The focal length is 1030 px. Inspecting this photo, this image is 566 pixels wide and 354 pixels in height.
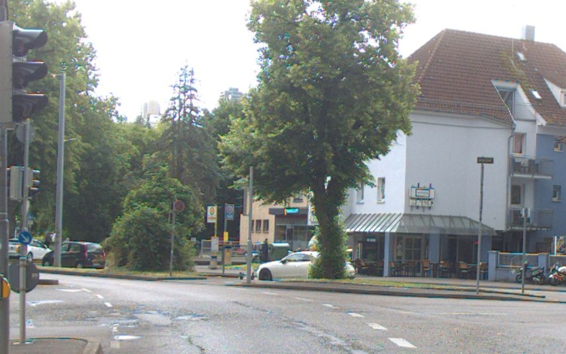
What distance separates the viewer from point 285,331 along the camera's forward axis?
17.2m

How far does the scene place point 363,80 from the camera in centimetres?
3482

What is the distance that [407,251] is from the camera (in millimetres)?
63933

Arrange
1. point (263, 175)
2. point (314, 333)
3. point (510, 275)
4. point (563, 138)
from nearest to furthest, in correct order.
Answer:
point (314, 333) < point (263, 175) < point (510, 275) < point (563, 138)

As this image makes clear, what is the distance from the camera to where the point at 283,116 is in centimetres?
3744

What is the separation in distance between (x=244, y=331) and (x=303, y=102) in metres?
22.0

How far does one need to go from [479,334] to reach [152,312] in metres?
7.32

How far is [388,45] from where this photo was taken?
34541mm

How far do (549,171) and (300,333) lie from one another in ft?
151

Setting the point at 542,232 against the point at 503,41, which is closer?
the point at 542,232

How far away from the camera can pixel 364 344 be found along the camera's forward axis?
1529 centimetres

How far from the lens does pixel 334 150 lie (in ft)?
127

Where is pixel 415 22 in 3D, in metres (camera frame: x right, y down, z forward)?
(4.49, -5.01, 35.04)

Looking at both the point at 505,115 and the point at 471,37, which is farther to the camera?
the point at 471,37

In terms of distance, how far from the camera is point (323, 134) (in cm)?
3755

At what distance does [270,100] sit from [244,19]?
9.41 feet

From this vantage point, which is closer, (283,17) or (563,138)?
(283,17)

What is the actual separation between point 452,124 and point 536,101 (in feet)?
22.3

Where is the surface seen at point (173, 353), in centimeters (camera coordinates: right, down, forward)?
(-145, 223, 1382)

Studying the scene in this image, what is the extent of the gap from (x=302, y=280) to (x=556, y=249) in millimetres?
19970

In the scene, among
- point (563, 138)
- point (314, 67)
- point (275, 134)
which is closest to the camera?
point (314, 67)

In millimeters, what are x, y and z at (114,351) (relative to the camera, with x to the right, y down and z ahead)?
(-2245, 2227, 14029)

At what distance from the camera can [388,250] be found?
57.8 metres
